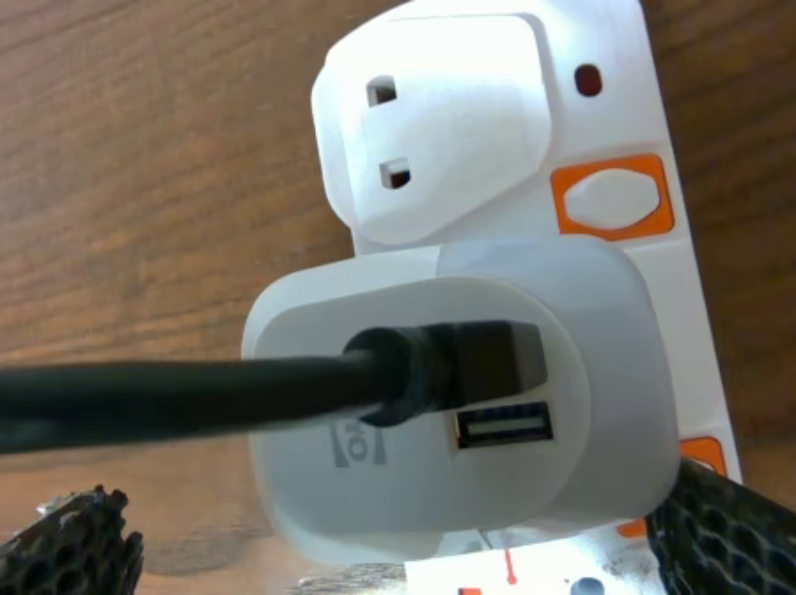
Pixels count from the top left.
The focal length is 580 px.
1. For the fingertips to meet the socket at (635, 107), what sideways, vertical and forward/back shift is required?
0.052 m right, 0.062 m up, 0.044 m forward
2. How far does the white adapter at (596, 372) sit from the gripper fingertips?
0.045 m
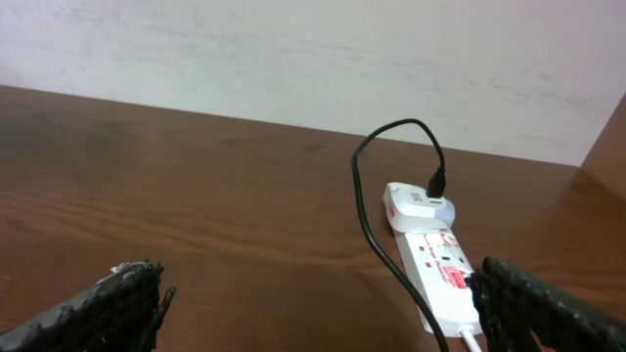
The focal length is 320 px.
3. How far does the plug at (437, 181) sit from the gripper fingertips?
0.286 m
